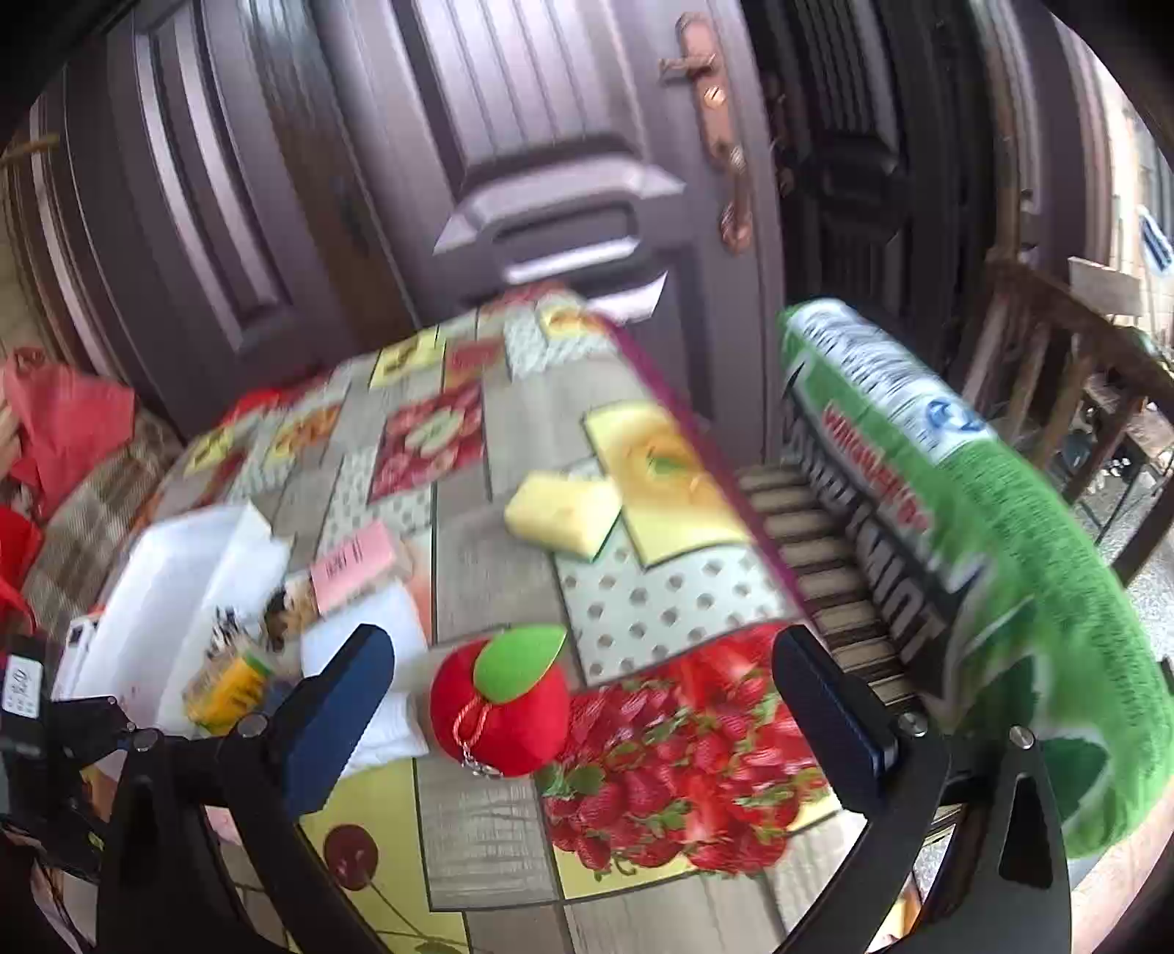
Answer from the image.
Prompt: With two side-by-side cameras at this spot, which would have the smaller pixel offset between views: the yellow sponge at pixel x=556, y=511 or the red plush apple at pixel x=499, y=707?
Response: The yellow sponge

Prompt: Advising a photographer using on-camera flash on two matching objects: which risks being overexposed, the yellow sponge at pixel x=556, y=511 or the green felt leaf at pixel x=519, y=654?
Response: The green felt leaf

Prompt: With a gradient filter shading the upper part of the frame, which of the red plush apple at pixel x=499, y=707 or the yellow sponge at pixel x=556, y=511 receives heavier shading?
Response: The yellow sponge

